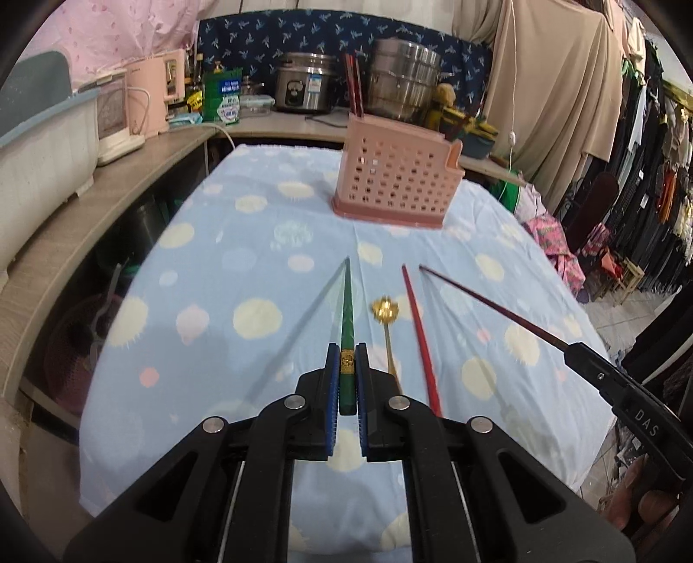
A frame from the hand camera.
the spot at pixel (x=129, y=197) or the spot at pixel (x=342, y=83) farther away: The spot at pixel (x=342, y=83)
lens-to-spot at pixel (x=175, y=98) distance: 0.48 meters
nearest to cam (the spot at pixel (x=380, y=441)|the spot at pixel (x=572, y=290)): The spot at pixel (x=380, y=441)
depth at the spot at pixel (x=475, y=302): 0.31 meters
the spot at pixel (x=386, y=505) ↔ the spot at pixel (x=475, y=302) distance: 0.25 meters
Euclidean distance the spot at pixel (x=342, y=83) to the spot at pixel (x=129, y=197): 1.15 meters
